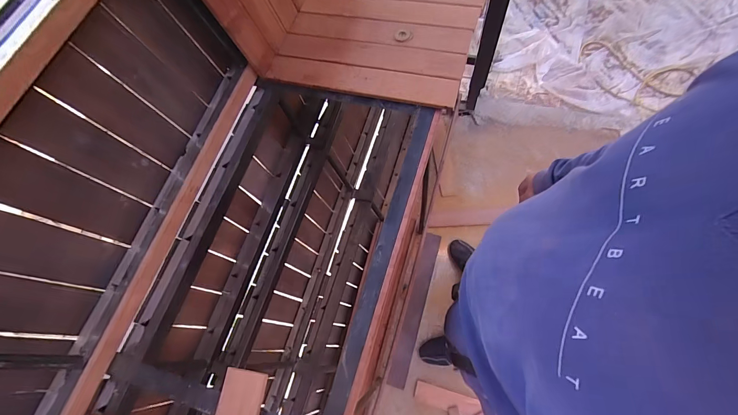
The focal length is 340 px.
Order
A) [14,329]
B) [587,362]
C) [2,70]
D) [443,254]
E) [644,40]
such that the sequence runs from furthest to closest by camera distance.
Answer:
[644,40] → [443,254] → [14,329] → [2,70] → [587,362]

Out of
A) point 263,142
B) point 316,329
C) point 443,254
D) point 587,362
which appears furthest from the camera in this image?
point 443,254

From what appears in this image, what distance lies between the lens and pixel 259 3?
0.68 meters

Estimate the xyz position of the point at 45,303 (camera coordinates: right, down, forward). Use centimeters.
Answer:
(-48.0, 14.3, 49.9)

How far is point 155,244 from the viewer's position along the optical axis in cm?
59.9

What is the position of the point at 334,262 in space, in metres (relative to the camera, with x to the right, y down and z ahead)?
(-0.118, 0.187, 1.149)

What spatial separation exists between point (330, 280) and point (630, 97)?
5.364 ft

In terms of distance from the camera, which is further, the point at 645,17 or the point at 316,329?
the point at 645,17

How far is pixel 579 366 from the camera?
215mm

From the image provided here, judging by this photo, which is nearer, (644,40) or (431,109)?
(431,109)

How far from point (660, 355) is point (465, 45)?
658 mm

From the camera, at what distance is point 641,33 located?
69.53 inches

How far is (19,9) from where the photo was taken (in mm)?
417

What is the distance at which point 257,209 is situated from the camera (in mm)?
844

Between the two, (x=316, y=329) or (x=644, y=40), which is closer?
(x=316, y=329)

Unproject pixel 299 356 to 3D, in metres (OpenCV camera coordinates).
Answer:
(-0.214, 0.459, 1.034)

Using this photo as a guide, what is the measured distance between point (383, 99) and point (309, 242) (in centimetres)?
56.2

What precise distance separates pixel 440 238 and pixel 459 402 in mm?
588

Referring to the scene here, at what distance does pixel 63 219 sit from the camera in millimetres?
504

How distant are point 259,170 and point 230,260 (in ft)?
0.74

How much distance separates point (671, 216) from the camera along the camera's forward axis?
0.682ft

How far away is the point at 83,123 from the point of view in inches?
19.95

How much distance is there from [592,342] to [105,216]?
67.4 cm
